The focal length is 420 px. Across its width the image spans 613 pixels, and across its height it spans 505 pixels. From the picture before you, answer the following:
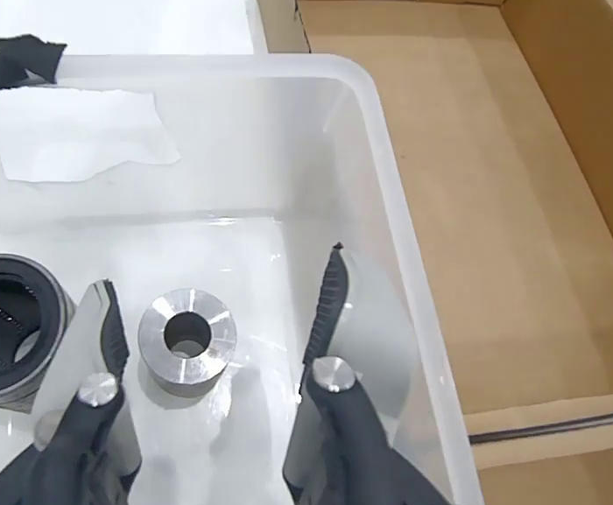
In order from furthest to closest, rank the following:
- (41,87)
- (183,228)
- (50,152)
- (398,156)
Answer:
(398,156), (183,228), (50,152), (41,87)

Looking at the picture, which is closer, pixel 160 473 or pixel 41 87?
pixel 41 87

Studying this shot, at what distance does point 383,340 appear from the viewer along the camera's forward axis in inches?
4.02

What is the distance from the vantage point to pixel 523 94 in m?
0.337

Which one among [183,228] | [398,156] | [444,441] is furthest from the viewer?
[398,156]

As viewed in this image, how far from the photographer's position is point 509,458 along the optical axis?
150 mm

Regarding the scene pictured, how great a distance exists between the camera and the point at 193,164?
198 mm

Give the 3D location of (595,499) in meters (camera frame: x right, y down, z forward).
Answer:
(0.148, 0.125, 0.220)

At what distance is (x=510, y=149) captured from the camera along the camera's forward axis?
0.309 m

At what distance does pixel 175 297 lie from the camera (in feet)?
0.534

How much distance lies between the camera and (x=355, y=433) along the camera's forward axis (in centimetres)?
7.8

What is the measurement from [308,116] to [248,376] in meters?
0.126

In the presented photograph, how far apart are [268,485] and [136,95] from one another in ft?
0.587

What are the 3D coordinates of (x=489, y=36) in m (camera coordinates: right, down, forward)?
(0.141, -0.169, 0.358)

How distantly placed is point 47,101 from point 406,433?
17.1 cm

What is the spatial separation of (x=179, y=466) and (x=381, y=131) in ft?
0.549

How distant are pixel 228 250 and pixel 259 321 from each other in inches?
1.73

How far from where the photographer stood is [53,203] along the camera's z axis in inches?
7.92

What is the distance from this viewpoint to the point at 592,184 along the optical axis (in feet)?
1.009

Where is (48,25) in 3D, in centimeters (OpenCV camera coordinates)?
(-18.0, -16.1, 27.2)

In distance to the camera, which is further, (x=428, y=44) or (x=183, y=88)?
(x=428, y=44)

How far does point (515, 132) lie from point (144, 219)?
25.9cm

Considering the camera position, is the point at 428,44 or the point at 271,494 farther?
the point at 428,44
